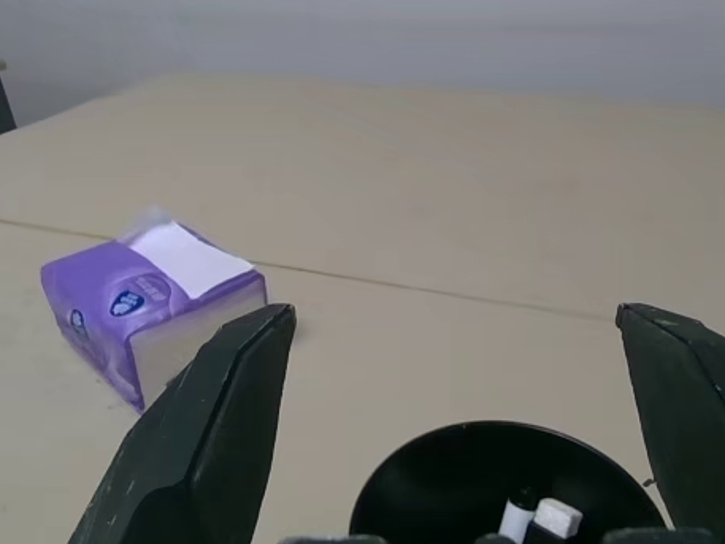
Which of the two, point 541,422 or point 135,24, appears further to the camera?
point 135,24

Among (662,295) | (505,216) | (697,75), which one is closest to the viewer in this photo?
(662,295)

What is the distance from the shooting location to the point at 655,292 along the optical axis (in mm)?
464

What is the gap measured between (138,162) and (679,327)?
0.755 metres

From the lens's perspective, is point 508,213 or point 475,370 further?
point 508,213

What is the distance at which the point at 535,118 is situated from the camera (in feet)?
2.809

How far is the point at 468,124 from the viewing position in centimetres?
84.0

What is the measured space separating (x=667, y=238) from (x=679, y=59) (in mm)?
736

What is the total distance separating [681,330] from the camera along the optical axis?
100 millimetres

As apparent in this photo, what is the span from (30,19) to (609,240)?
5.347ft

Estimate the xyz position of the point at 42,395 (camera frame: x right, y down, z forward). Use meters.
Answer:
(-0.201, 0.078, 0.399)

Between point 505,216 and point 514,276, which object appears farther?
point 505,216

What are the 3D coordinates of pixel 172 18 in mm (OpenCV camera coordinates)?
(-437, -586, 1453)

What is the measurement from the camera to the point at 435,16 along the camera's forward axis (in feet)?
4.026

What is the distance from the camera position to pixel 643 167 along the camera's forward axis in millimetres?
681

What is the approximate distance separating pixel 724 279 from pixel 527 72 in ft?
2.751

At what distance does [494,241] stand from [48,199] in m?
0.476

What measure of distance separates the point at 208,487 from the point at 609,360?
36.4 centimetres

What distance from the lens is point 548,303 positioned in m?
0.459

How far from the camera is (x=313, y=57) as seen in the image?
136.9cm

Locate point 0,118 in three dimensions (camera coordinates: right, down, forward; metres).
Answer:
(-0.780, -0.333, 1.374)

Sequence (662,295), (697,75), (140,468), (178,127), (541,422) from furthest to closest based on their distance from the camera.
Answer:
(697,75)
(178,127)
(662,295)
(541,422)
(140,468)

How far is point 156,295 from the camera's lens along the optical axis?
1.210 ft
